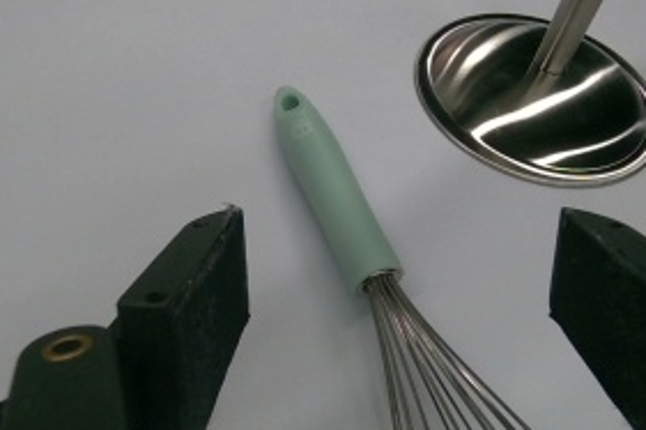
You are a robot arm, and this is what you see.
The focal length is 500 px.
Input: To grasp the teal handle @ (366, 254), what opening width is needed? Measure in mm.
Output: 22 millimetres
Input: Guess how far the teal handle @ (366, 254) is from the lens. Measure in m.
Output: 0.192 metres
